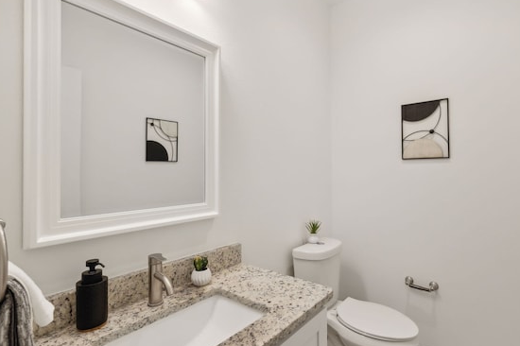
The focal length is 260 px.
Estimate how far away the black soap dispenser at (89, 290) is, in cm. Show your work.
Endpoints: (91, 258), (91, 329)
Actual size ≈ 19.8 cm
Apparent size = 329 - 258 = 71 px
Distance = focal length × actual size / apparent size = 260 × 19.8 / 71 = 72.5 cm
